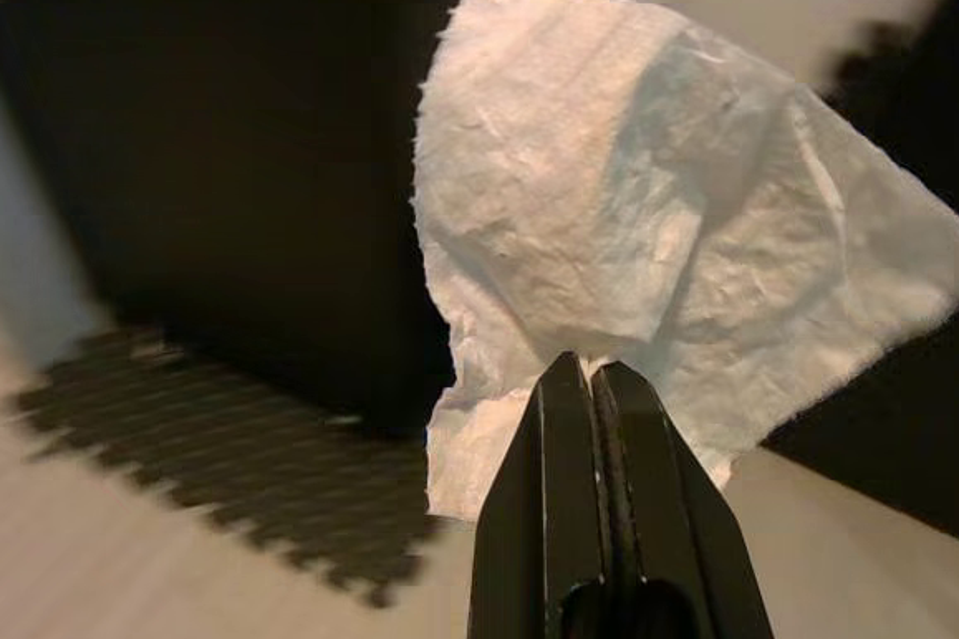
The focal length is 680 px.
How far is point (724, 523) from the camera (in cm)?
7.5
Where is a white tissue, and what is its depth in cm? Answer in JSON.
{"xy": [641, 199], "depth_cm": 10.6}
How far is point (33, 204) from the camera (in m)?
0.823
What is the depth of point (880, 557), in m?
0.916
